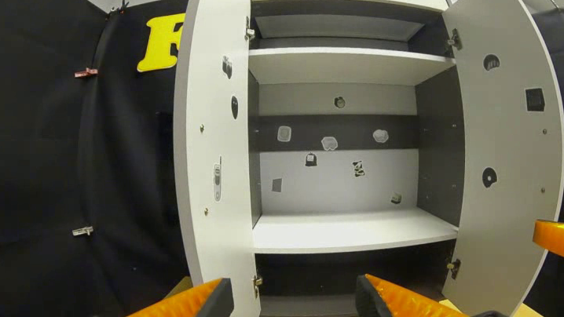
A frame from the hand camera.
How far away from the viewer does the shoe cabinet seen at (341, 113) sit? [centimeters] 76.3 centimeters
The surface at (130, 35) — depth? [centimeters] 82.2 centimeters
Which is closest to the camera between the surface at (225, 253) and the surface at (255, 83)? the surface at (225, 253)
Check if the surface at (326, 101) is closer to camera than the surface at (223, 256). no
